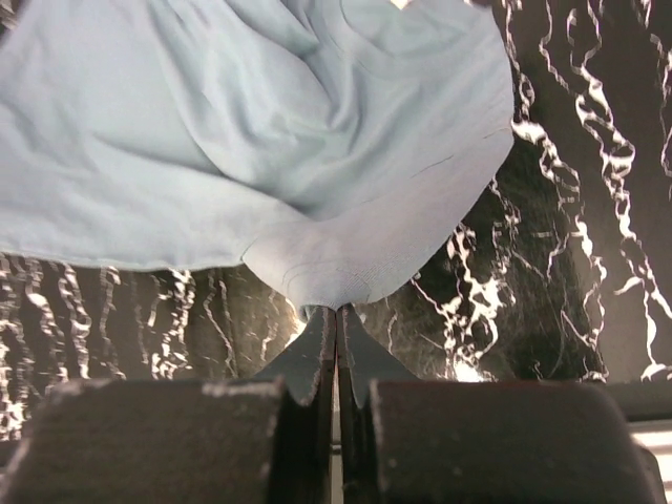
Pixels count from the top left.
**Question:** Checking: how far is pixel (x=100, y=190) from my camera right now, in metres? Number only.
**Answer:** 0.439

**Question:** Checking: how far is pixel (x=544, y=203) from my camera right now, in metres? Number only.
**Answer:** 0.367

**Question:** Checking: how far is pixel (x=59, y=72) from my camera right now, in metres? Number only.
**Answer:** 0.458

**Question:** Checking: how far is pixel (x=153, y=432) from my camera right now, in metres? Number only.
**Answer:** 0.032

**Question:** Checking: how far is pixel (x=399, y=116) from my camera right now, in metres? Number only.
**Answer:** 0.389

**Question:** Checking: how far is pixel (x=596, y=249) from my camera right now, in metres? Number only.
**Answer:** 0.356

